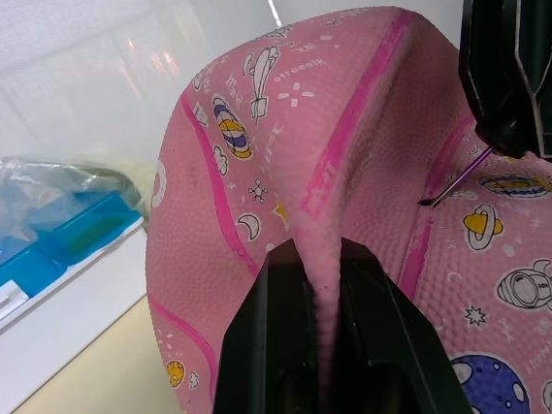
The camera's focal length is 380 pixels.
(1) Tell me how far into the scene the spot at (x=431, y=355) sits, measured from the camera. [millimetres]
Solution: 60 mm.
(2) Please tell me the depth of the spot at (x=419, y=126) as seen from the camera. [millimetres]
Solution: 127 mm.
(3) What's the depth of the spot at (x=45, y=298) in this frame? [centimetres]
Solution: 31 cm.
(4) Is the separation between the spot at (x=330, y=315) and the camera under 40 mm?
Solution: No.
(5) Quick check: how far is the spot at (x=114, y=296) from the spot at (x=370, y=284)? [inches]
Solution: 13 in.
